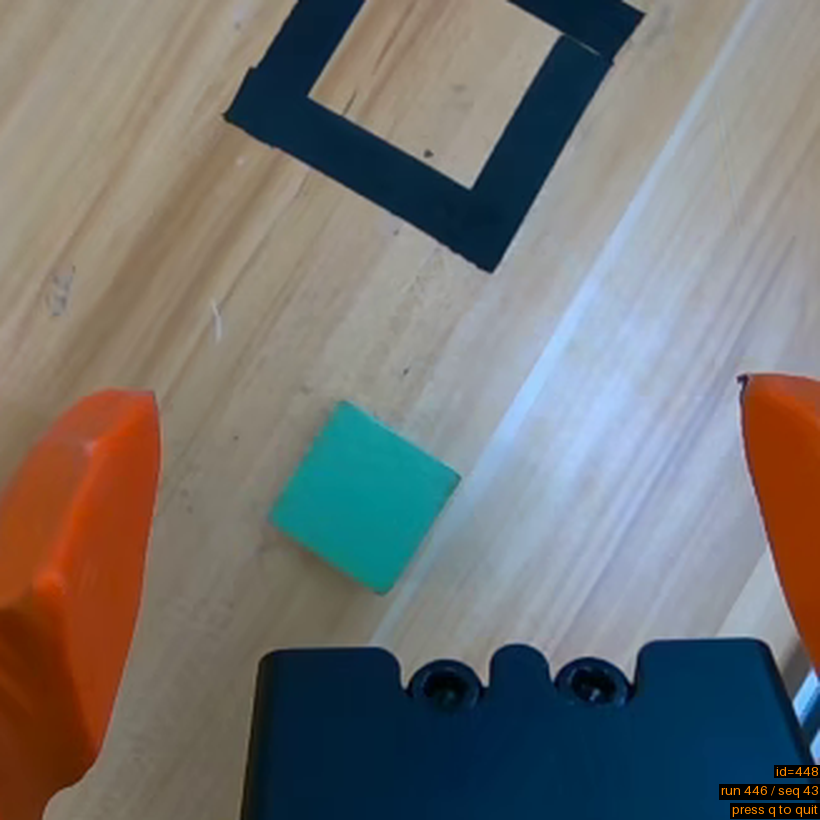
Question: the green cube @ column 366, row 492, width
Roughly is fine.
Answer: 0.04 m.

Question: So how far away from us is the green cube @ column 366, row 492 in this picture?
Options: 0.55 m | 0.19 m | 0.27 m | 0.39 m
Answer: 0.27 m

